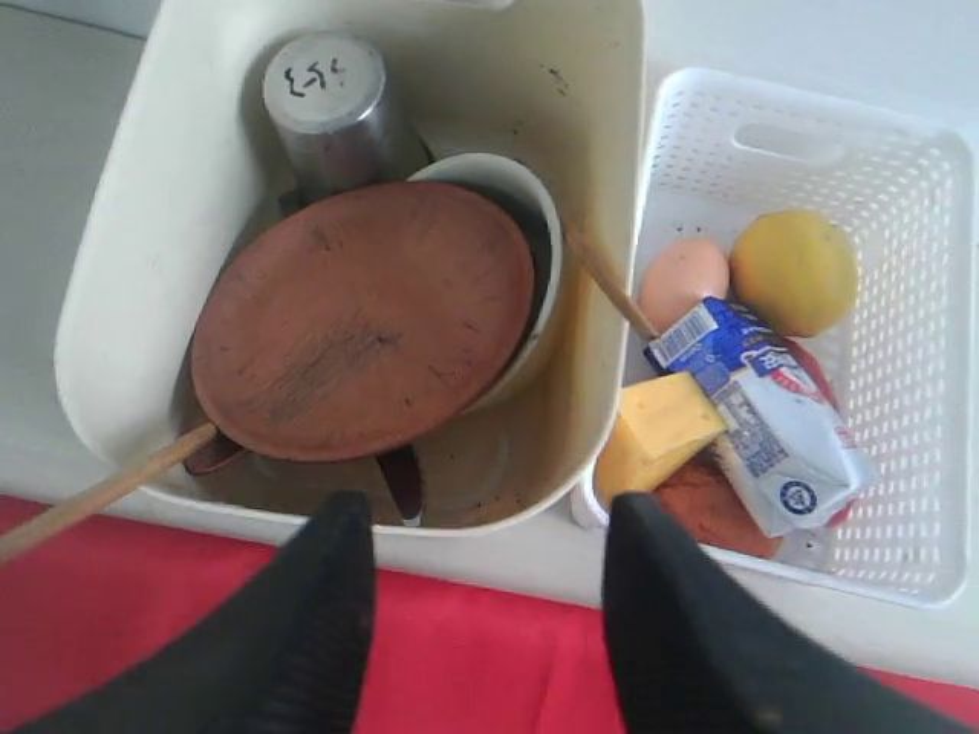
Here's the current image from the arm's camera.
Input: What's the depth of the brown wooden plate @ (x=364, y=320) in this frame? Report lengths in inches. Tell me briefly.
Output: The brown wooden plate @ (x=364, y=320) appears at a camera distance of 12.5 in.
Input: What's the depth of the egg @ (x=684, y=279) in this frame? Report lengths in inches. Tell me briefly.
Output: The egg @ (x=684, y=279) appears at a camera distance of 14.1 in.
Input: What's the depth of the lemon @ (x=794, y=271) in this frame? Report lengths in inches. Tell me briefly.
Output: The lemon @ (x=794, y=271) appears at a camera distance of 13.8 in.
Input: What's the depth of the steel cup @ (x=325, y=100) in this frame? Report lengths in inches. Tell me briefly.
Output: The steel cup @ (x=325, y=100) appears at a camera distance of 13.0 in.
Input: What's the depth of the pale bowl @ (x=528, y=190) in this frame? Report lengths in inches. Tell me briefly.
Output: The pale bowl @ (x=528, y=190) appears at a camera distance of 12.3 in.
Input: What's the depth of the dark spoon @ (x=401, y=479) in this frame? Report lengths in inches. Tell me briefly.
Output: The dark spoon @ (x=401, y=479) appears at a camera distance of 11.1 in.
